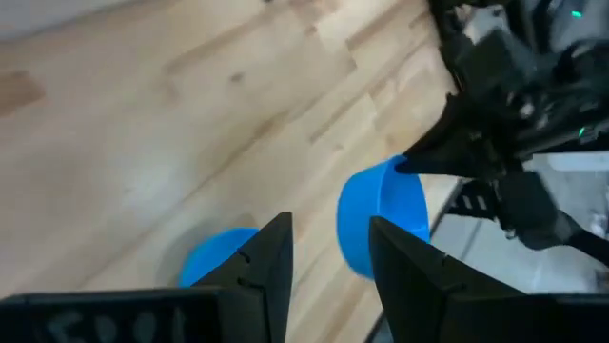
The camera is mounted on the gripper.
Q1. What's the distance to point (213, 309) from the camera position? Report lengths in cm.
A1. 3.5

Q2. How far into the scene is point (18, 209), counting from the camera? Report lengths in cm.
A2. 25.1

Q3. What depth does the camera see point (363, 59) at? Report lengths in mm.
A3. 571

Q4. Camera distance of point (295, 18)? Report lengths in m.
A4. 0.466

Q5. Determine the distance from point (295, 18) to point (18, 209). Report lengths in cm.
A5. 40.6

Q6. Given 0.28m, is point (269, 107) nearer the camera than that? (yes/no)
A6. no

